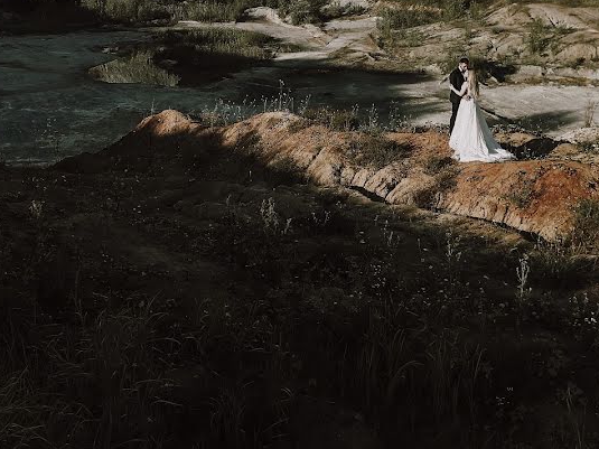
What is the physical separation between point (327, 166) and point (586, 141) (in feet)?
19.3

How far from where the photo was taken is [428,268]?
713 centimetres

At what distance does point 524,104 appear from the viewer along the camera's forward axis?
20.3 meters

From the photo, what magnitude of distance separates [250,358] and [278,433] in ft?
2.57

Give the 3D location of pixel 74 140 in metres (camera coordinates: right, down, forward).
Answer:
(-5.88, -2.20, 16.96)

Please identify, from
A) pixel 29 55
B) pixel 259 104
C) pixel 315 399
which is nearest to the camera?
pixel 315 399

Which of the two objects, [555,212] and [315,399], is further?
[555,212]

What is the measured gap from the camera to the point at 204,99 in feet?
68.6

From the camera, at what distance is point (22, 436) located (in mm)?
3551

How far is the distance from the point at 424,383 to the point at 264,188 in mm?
5542

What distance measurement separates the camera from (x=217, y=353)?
5.18 m

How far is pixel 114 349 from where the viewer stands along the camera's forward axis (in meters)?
4.56

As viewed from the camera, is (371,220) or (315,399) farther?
(371,220)

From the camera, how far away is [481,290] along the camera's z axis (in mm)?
6437

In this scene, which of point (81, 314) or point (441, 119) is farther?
point (441, 119)

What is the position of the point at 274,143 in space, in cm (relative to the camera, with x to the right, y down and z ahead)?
(-51, -165, 1361)

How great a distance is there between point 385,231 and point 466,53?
62.2 ft

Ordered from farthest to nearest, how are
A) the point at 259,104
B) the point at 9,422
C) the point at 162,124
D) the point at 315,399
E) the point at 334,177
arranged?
the point at 259,104
the point at 162,124
the point at 334,177
the point at 315,399
the point at 9,422

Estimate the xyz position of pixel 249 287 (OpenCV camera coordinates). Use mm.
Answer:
(-488, 599, 6381)

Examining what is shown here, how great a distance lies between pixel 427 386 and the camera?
17.2 feet

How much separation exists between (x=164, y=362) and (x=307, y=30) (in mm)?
29257

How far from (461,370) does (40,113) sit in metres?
16.5

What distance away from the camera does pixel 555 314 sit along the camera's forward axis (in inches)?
248
